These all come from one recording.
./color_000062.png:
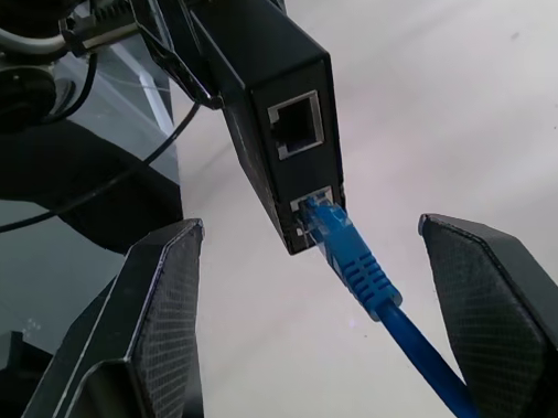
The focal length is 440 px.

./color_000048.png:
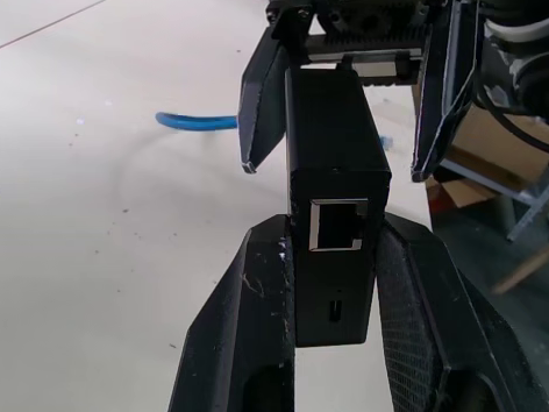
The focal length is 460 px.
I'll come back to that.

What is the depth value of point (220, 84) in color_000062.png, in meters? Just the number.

0.108

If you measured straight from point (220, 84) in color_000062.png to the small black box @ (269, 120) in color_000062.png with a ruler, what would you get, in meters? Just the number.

0.022

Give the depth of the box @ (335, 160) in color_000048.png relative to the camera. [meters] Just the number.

0.089

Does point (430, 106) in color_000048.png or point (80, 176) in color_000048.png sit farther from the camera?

point (80, 176) in color_000048.png

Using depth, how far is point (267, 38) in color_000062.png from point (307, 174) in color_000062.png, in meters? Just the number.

0.034

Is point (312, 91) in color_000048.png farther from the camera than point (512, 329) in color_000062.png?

yes

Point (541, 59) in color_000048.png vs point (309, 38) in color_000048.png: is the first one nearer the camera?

no

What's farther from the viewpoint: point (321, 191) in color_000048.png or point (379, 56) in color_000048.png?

point (379, 56) in color_000048.png

